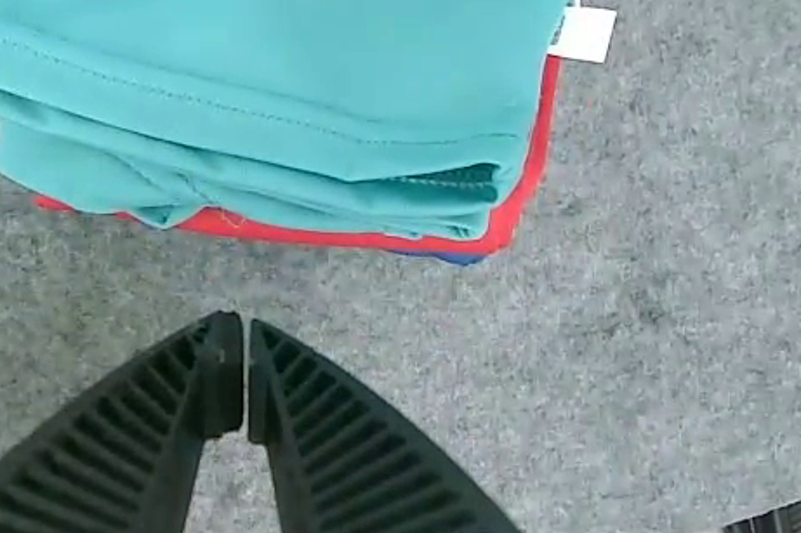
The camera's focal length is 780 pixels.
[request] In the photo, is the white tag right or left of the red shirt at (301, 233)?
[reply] Right
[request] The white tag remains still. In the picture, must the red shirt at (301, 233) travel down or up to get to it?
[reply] Up
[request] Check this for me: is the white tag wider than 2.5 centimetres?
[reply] No
